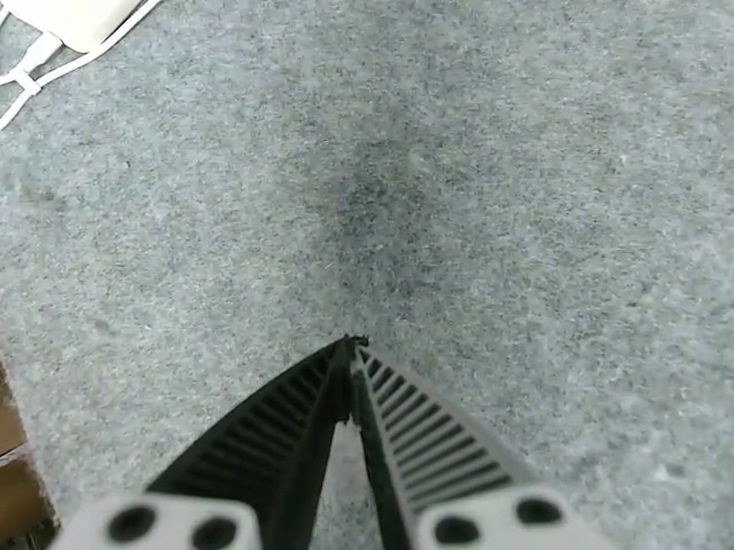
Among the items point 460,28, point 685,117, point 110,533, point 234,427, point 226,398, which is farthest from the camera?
point 460,28

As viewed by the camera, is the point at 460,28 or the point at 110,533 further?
the point at 460,28

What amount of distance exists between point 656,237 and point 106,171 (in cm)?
23.9

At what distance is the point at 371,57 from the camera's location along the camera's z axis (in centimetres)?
24.5

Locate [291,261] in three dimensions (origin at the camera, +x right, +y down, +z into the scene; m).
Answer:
(-0.032, -0.005, 0.217)

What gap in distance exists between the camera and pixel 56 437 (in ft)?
0.66

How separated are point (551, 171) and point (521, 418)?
104mm

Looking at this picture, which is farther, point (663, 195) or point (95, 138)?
point (95, 138)

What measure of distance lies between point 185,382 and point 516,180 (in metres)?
0.16

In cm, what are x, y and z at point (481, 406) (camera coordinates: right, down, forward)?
(4.2, 4.9, 19.4)

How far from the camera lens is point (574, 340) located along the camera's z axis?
0.653 ft

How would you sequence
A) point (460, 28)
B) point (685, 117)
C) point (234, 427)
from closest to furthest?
1. point (234, 427)
2. point (685, 117)
3. point (460, 28)

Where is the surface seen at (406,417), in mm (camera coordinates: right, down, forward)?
(7, 28, 101)

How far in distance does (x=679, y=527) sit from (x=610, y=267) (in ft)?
0.31

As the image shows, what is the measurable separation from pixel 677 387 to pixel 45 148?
0.29 meters

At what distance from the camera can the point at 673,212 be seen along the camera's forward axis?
21.2 cm

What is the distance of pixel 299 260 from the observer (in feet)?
0.71

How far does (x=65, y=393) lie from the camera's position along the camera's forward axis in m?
0.21

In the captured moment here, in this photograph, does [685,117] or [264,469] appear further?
[685,117]

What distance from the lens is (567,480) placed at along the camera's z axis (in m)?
0.18

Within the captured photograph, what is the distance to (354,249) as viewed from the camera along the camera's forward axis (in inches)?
8.54

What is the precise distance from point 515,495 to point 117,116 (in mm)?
243

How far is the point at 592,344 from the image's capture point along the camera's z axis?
19.8 cm
